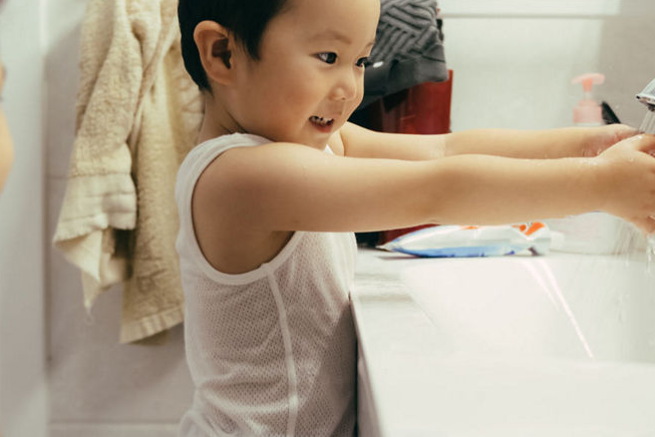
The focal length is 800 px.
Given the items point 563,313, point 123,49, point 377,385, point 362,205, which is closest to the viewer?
point 377,385

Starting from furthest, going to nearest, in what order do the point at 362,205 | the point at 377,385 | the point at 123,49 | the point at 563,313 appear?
the point at 123,49
the point at 563,313
the point at 362,205
the point at 377,385

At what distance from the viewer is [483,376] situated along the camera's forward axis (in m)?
0.44

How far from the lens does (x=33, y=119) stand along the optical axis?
1205 mm

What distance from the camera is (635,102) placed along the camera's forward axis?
1229mm

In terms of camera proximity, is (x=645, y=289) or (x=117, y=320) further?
(x=117, y=320)

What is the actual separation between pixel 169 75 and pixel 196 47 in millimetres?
422

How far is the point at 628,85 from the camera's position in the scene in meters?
1.22

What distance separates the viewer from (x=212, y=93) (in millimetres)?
777

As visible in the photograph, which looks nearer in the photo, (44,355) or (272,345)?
(272,345)

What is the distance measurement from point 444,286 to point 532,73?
1.58 feet

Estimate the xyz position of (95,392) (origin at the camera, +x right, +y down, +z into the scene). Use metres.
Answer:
(-0.36, 0.27, 1.25)

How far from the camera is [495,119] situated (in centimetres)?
123

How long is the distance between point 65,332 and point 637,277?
83 cm

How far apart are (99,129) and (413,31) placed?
45cm

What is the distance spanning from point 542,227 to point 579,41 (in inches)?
13.8

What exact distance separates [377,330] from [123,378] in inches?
30.6

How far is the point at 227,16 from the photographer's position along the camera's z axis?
70cm

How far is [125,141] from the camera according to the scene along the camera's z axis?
1.11 metres

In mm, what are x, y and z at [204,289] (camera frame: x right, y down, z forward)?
(-113, 64, 735)

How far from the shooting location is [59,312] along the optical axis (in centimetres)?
125

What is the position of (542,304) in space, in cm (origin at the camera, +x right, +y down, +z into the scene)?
(24, 9, 89)

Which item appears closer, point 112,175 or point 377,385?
point 377,385
